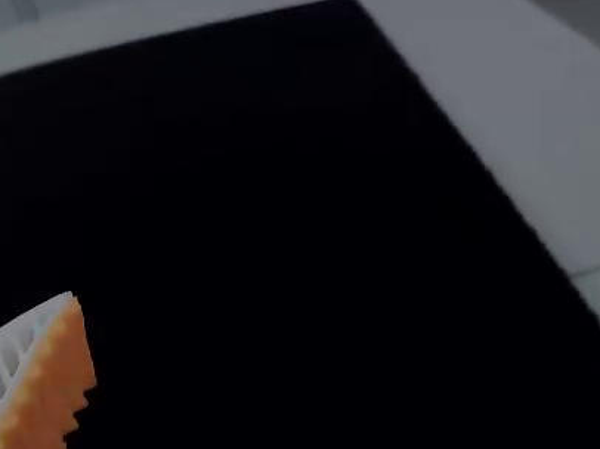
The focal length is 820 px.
Quick one: depth of the surface at (22, 15)?
Roughly 133.1 inches.
In this photo, does the surface at (90, 50) lie less than 20 inches from the point the shot was taken from? (Y/N)
N
how far behind the surface at (438, 24), depth-wise, is the surface at (157, 16)?
Just about 6.5 inches.
distance the surface at (90, 50) and the surface at (438, 24)
Approximately 14.8 inches.
How far away does the surface at (509, 3) sit from the point where this was shot?
Looks like 32.2 inches.
Tell me how far into the scene the surface at (491, 152) sits, measured from the camera.
The camera is 21.8 inches from the surface at (491, 152).
what's the real distance the surface at (509, 3) to the surface at (28, 11)
It comes to 119.6 inches.
